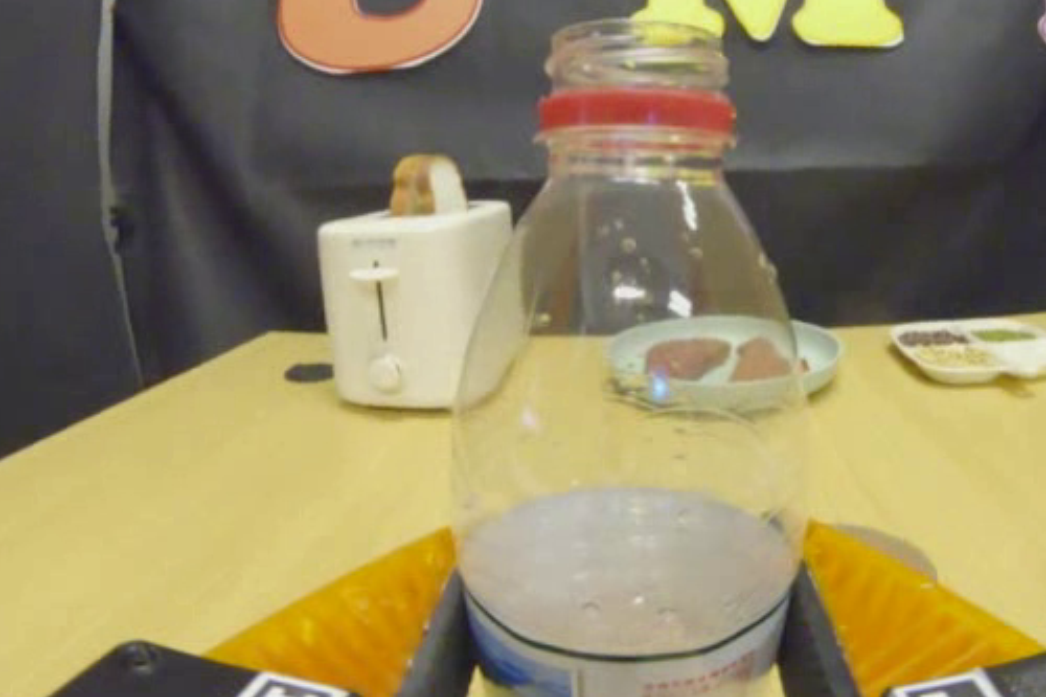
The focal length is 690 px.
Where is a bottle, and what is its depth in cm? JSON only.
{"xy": [634, 394], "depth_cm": 9.2}
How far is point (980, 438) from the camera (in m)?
0.40
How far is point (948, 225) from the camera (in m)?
0.78
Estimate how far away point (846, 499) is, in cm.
33.7
